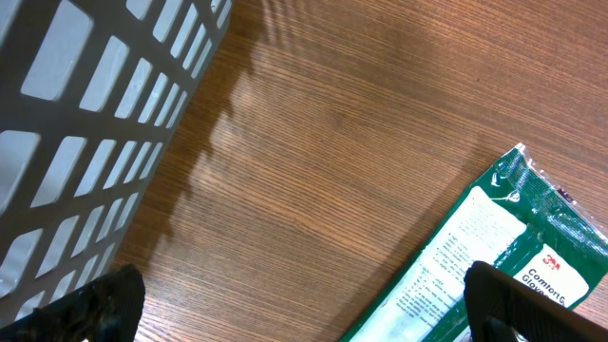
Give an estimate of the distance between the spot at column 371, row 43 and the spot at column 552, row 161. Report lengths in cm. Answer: 18 cm
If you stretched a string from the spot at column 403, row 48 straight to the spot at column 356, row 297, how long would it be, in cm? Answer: 21 cm
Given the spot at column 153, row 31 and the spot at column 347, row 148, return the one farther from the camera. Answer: the spot at column 347, row 148
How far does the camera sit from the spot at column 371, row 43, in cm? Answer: 25 cm
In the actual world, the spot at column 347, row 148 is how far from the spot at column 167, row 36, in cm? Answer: 16 cm
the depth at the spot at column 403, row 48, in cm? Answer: 25 cm
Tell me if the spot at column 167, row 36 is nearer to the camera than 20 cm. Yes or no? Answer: yes
